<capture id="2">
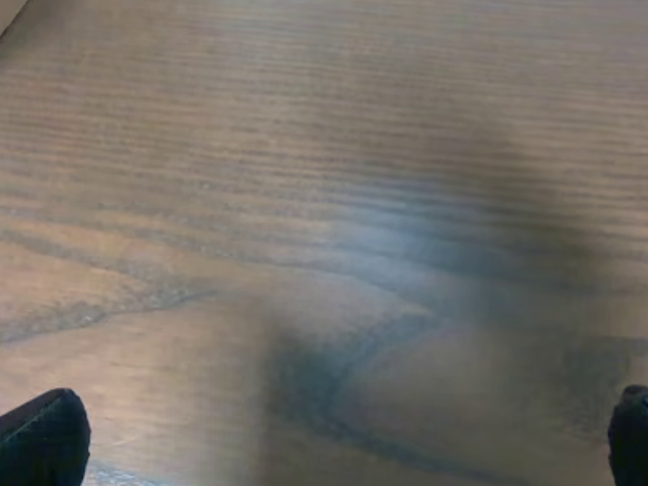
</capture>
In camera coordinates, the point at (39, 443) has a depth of 8.3 cm.
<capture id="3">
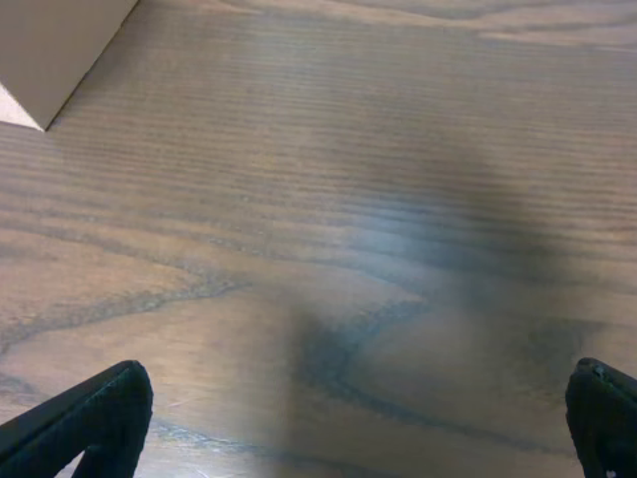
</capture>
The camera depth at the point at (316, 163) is 22.1 cm.
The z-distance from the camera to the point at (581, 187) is 20.9 cm.
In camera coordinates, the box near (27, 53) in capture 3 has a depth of 21.5 cm.
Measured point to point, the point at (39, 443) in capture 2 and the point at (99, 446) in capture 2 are 9.7 cm apart.
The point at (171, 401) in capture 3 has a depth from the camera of 17.3 cm.
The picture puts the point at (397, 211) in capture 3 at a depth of 20.7 cm.
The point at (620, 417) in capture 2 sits 9.2 cm from the camera.
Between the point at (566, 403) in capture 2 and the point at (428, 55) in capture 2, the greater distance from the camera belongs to the point at (428, 55) in capture 2.
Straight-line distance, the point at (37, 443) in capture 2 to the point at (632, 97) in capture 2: 25.3 cm.
